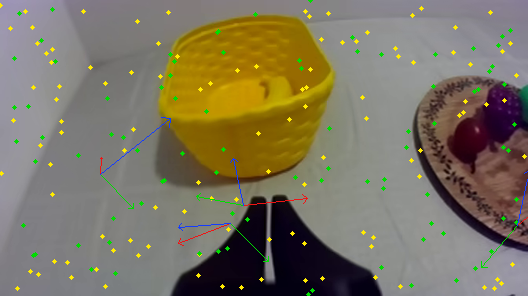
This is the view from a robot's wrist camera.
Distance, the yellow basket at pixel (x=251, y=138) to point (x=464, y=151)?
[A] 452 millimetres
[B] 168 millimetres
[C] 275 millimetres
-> [C] 275 millimetres
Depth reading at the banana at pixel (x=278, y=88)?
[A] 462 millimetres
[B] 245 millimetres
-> [A] 462 millimetres
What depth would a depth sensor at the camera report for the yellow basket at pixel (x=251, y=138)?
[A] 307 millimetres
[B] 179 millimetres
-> [A] 307 millimetres
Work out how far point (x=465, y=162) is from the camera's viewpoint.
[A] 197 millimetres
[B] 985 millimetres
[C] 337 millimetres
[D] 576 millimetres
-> [C] 337 millimetres
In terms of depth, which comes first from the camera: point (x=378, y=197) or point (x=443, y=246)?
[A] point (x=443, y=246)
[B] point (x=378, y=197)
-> [A] point (x=443, y=246)
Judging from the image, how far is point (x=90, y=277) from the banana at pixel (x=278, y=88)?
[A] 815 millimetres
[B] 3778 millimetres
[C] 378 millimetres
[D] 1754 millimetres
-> [C] 378 millimetres
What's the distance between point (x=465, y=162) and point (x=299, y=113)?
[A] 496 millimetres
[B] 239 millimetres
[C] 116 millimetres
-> [B] 239 millimetres
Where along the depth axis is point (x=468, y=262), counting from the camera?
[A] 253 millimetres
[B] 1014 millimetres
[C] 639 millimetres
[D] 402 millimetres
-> [A] 253 millimetres
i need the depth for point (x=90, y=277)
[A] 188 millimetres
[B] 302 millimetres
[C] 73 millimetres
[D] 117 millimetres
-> [B] 302 millimetres
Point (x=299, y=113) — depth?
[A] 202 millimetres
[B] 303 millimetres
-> [B] 303 millimetres
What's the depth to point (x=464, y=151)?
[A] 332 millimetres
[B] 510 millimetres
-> [A] 332 millimetres
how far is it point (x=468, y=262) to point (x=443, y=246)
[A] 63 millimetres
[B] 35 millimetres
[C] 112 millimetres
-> [B] 35 millimetres
